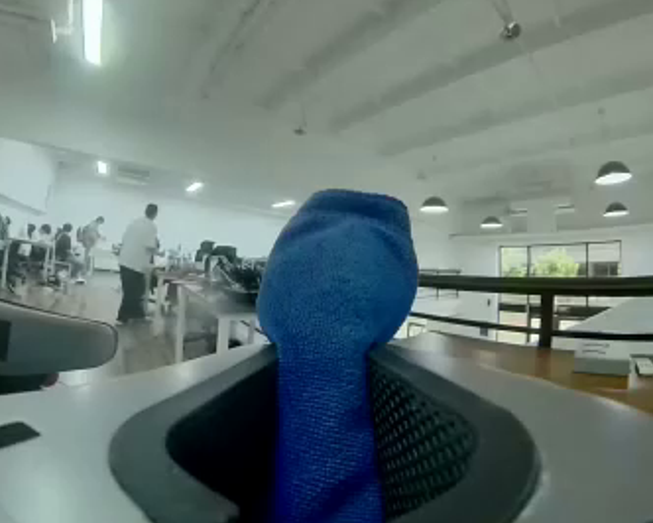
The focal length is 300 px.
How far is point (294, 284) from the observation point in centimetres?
11.4

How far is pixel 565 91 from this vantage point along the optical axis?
289.2 cm

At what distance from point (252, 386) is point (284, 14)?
3407 millimetres

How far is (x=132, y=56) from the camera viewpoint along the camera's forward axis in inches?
105.11

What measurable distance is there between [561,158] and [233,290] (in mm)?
5601

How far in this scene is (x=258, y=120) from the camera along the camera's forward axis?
13.881 ft

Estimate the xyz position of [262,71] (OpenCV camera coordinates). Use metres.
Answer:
(-0.835, -2.400, 3.266)

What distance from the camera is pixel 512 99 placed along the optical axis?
10.893 feet

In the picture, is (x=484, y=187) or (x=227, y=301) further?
(x=484, y=187)

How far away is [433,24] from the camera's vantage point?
236.7cm

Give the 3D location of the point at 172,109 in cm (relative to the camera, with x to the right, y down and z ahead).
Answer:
(-226.2, -212.3, 363.8)

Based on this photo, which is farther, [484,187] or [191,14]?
[484,187]

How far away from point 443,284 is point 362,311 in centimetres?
151.6

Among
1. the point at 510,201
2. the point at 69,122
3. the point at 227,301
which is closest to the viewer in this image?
the point at 227,301

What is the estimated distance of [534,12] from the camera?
6.379ft

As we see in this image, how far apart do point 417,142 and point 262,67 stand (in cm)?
282.7

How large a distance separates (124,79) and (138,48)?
0.748m

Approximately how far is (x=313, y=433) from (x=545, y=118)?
5154 millimetres

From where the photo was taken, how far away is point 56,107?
2.722m

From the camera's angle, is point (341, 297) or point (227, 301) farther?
point (227, 301)

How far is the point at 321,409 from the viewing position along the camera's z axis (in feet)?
0.347

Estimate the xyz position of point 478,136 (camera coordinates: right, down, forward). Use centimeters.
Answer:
(254.0, -197.4, 429.7)

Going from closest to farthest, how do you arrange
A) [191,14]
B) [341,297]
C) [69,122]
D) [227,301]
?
[341,297], [227,301], [191,14], [69,122]
